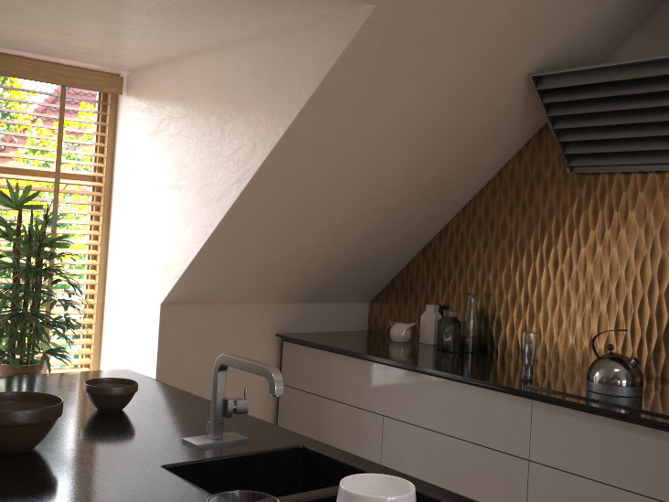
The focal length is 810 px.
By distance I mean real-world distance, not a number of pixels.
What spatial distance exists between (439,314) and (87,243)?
1.77m

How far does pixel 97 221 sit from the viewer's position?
4066 mm

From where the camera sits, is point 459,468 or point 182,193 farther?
point 182,193

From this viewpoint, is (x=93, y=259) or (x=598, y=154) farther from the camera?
(x=93, y=259)

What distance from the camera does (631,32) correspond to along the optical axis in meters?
3.25

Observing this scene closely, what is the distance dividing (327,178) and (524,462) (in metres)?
1.33

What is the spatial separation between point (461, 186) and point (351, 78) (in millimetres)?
1112

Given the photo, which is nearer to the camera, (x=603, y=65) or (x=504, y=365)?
(x=603, y=65)

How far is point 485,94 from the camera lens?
3238mm

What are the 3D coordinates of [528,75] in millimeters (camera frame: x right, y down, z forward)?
(782, -707, 3223)

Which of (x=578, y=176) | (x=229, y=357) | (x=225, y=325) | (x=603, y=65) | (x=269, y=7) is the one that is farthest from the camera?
(x=225, y=325)

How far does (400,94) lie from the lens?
3.04 meters

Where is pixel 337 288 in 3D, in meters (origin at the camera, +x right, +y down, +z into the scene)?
(0.02, 0.19, 4.18)

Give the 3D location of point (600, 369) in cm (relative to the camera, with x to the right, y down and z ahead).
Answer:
(94, 42, 287)

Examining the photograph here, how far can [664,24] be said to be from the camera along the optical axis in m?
3.16

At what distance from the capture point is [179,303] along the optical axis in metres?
3.72

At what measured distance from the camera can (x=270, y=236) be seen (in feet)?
11.6

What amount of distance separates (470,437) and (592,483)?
1.75 ft

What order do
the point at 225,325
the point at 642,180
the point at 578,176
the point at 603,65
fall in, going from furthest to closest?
the point at 225,325
the point at 578,176
the point at 642,180
the point at 603,65

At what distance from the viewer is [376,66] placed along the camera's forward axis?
285 cm

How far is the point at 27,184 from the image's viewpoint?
12.9ft

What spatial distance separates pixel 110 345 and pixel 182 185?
101 cm

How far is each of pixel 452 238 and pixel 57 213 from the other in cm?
192
